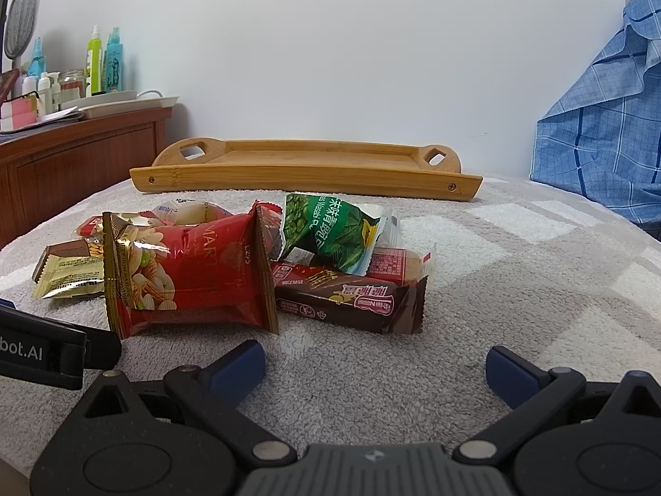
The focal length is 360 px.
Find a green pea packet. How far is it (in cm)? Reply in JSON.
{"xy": [328, 231], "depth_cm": 18.8}
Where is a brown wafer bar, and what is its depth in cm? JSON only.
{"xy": [352, 303], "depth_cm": 16.4}
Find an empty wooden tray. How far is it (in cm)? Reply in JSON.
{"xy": [304, 170], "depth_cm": 32.9}
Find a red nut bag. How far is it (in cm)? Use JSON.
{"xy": [190, 274], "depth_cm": 13.4}
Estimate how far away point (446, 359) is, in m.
0.156
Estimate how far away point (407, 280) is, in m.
0.193
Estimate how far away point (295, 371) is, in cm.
14.5
